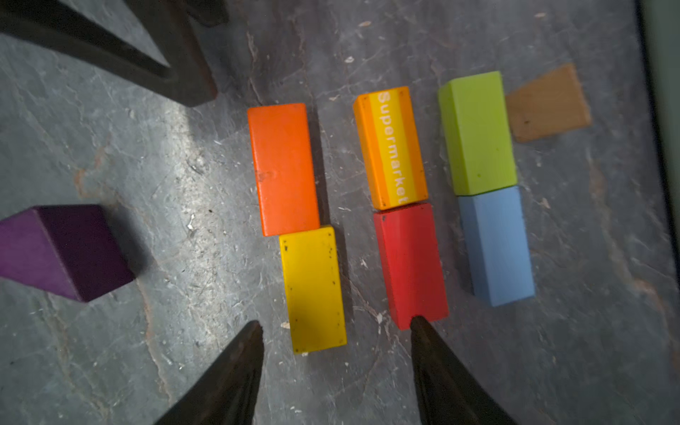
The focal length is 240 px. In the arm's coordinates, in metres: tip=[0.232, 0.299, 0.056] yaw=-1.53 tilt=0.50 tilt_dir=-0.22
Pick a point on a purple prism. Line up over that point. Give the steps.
Purple prism: at (62, 250)
Spot straight below the gripper: (328, 311)
Error right in the image ≈ -0.114 m
Error up in the image ≈ 0.032 m
Image right, in the arm's axes = (cos(yaw), sin(yaw)) = (cos(-1.53), sin(-1.53)) = (0.041, -0.999)
Image up, in the arm's axes = (-sin(yaw), cos(yaw)) = (0.999, 0.041)
Move = error right × image right + error up × image up = -0.114 × (0.041, -0.999) + 0.032 × (0.999, 0.041) = (0.027, 0.115) m
Target = tip + move = (0.232, 0.299) + (0.027, 0.115) = (0.259, 0.414) m
Length of the move = √(0.027² + 0.115²) = 0.118 m
Lined up before moving (within 0.02 m)? 0.118 ≥ 0.02, so no
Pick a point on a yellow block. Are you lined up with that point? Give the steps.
Yellow block: at (312, 291)
Spot straight below the gripper: (328, 311)
Error right in the image ≈ -0.009 m
Error up in the image ≈ 0.010 m
Image right, in the arm's axes = (cos(yaw), sin(yaw)) = (cos(-1.53), sin(-1.53)) = (0.041, -0.999)
Image up, in the arm's axes = (-sin(yaw), cos(yaw)) = (0.999, 0.041)
Move = error right × image right + error up × image up = -0.009 × (0.041, -0.999) + 0.010 × (0.999, 0.041) = (0.010, 0.009) m
Target = tip + move = (0.232, 0.299) + (0.010, 0.009) = (0.242, 0.308) m
Length of the move = √(0.010² + 0.009²) = 0.013 m
Lined up (within 0.02 m)? 0.013 < 0.02, so yes
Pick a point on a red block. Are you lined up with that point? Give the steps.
Red block: at (410, 265)
Spot straight below the gripper: (328, 311)
Error right in the image ≈ 0.044 m
Error up in the image ≈ 0.022 m
Image right, in the arm's axes = (cos(yaw), sin(yaw)) = (cos(-1.53), sin(-1.53)) = (0.041, -0.999)
Image up, in the arm's axes = (-sin(yaw), cos(yaw)) = (0.999, 0.041)
Move = error right × image right + error up × image up = 0.044 × (0.041, -0.999) + 0.022 × (0.999, 0.041) = (0.024, -0.043) m
Target = tip + move = (0.232, 0.299) + (0.024, -0.043) = (0.256, 0.256) m
Length of the move = √(0.024² + (-0.043)²) = 0.049 m
Lined up (within 0.02 m)? 0.049 ≥ 0.02, so no
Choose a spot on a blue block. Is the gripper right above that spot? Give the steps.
Blue block: at (496, 247)
Spot straight below the gripper: (328, 311)
Error right in the image ≈ 0.094 m
Error up in the image ≈ 0.031 m
Image right, in the arm's axes = (cos(yaw), sin(yaw)) = (cos(-1.53), sin(-1.53)) = (0.041, -0.999)
Image up, in the arm's axes = (-sin(yaw), cos(yaw)) = (0.999, 0.041)
Move = error right × image right + error up × image up = 0.094 × (0.041, -0.999) + 0.031 × (0.999, 0.041) = (0.035, -0.093) m
Target = tip + move = (0.232, 0.299) + (0.035, -0.093) = (0.267, 0.206) m
Length of the move = √(0.035² + (-0.093)²) = 0.099 m
Lined up (within 0.02 m)? 0.099 ≥ 0.02, so no
